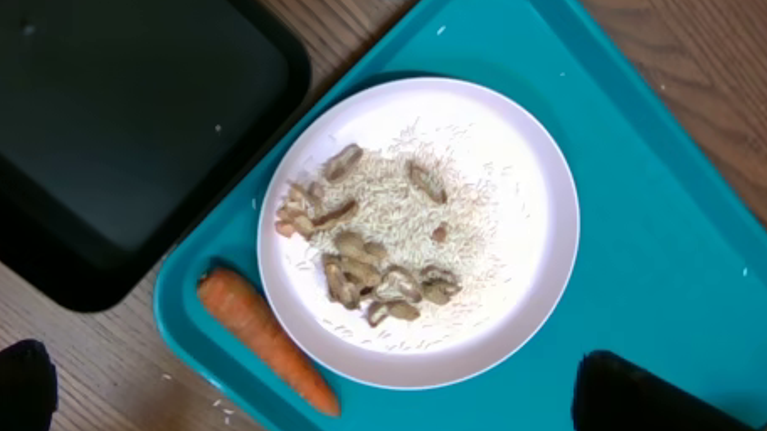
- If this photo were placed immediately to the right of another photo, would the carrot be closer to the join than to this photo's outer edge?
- Yes
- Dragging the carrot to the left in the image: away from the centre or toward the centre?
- Away from the centre
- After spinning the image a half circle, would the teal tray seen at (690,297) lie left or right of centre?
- Left
